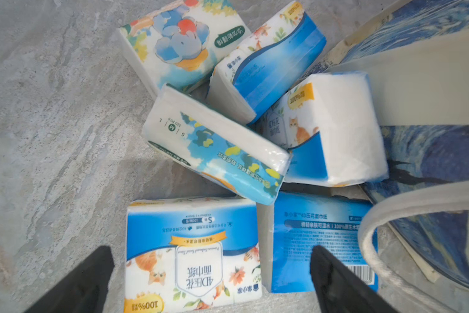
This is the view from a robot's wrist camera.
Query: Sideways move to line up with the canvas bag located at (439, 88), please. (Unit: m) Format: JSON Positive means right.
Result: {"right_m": 0.173}
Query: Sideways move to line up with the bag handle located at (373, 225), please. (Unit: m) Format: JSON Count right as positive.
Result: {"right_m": 0.139}
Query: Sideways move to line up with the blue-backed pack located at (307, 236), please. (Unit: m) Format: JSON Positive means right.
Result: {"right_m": 0.101}
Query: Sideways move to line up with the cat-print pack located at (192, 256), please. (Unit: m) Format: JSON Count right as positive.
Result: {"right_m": -0.019}
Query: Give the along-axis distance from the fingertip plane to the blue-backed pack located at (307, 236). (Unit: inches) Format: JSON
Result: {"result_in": 3.6}
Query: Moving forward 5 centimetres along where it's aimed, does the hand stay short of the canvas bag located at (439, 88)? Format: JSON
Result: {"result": true}
